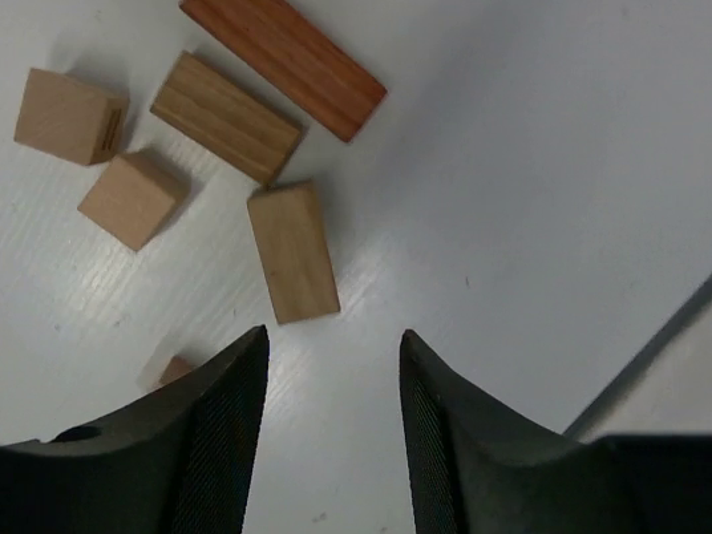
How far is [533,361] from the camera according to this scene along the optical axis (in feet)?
0.95

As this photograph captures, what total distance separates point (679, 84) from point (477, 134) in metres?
0.10

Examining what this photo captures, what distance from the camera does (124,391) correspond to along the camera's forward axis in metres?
0.27

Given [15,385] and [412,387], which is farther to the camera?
[15,385]

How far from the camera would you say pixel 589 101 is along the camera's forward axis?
252 millimetres

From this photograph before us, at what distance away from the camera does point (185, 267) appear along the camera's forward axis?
0.838 feet

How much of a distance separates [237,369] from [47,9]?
0.665 ft

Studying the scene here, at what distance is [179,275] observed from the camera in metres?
0.26

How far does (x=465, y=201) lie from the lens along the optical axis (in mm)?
260

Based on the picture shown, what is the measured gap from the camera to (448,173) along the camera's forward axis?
25.5cm

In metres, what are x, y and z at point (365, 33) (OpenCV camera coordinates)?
(0.004, -0.105, 0.234)

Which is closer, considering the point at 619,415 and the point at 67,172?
the point at 67,172

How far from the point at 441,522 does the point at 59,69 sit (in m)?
0.24

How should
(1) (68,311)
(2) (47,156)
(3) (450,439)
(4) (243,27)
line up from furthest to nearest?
(1) (68,311), (2) (47,156), (4) (243,27), (3) (450,439)

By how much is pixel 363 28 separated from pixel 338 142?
5.1cm

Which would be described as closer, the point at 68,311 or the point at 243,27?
the point at 243,27

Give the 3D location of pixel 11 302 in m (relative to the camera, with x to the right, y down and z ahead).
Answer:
(-0.170, 0.017, 0.252)

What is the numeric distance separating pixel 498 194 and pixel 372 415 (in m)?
0.14

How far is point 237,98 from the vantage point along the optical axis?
223 mm

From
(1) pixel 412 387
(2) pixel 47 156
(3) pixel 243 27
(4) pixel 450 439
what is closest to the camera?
(4) pixel 450 439

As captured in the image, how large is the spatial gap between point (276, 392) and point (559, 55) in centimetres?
22.0

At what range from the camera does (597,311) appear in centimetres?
28.4

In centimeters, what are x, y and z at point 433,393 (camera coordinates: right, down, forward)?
(1.4, 2.3, 9.5)
